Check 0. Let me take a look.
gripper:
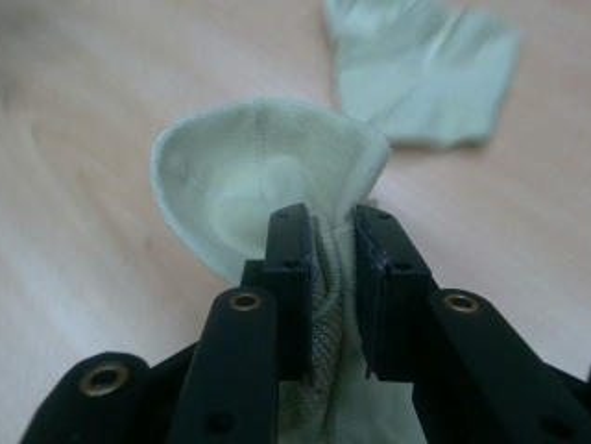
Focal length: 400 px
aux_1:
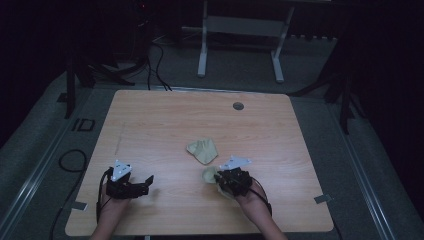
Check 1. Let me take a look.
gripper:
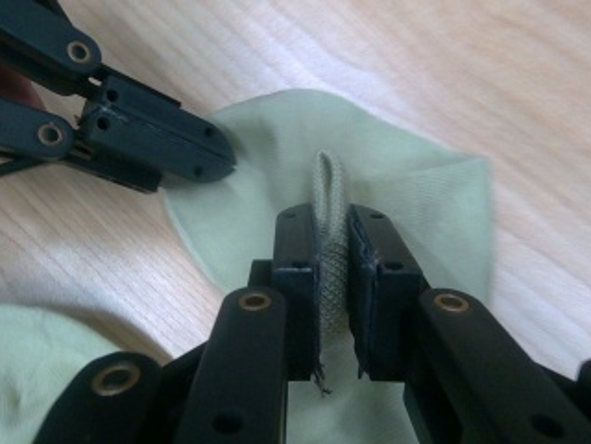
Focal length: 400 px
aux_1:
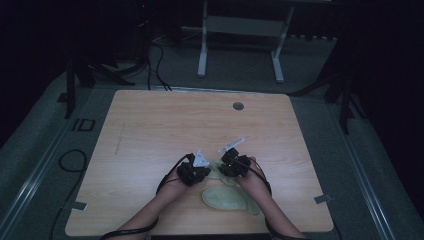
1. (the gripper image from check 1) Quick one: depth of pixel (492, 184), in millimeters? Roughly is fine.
130 mm.
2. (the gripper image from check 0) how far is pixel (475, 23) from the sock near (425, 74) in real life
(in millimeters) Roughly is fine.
55 mm.
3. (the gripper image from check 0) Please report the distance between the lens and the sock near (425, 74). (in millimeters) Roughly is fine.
200 mm.
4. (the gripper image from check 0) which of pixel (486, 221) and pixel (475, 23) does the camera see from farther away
Pixel (475, 23).
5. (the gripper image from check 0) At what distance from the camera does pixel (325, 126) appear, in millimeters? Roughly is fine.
116 mm.
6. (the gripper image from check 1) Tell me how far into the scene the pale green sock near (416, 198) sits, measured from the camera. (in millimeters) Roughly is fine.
111 mm.
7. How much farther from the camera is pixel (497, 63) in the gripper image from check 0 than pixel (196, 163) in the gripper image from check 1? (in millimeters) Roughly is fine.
85 mm.
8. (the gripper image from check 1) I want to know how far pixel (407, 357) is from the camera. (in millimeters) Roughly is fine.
76 mm.
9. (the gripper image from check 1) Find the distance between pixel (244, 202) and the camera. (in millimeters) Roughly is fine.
119 mm.
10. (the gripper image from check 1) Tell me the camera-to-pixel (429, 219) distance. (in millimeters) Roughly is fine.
109 mm.
